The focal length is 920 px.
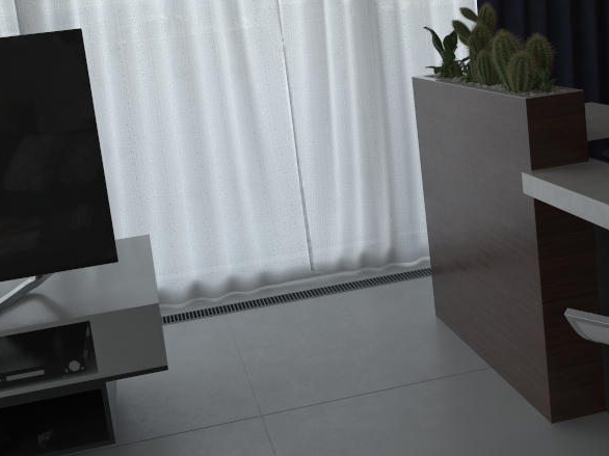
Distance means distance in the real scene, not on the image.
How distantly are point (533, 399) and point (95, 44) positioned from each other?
234 cm

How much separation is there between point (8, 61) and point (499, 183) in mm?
1486

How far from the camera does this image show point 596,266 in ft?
8.65

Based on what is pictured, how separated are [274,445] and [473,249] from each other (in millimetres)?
928

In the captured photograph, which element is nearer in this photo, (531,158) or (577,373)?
(531,158)

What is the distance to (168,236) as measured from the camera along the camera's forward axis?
4.16 meters

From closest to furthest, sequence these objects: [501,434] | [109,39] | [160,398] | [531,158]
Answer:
[531,158] → [501,434] → [160,398] → [109,39]

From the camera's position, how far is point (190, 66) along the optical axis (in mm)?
3986

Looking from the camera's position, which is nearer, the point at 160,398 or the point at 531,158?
the point at 531,158

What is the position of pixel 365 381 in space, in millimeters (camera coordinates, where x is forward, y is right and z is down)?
(3178, 209, 521)

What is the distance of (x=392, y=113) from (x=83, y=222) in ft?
6.26

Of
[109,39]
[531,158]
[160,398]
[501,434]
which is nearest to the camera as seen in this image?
[531,158]

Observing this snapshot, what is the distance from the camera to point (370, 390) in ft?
10.2

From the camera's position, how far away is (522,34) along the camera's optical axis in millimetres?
4199

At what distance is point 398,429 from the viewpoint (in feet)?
9.23

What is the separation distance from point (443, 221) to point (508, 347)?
616 mm

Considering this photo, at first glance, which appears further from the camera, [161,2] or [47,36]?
[161,2]

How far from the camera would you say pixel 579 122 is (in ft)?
8.30

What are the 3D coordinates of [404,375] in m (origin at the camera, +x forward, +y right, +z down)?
(3.18, 0.34, 0.50)

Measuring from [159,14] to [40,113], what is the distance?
1.46 meters

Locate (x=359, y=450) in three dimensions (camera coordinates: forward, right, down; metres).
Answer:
(2.72, 0.16, 0.64)

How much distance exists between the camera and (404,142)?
427cm

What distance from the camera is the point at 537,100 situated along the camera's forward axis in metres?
2.49
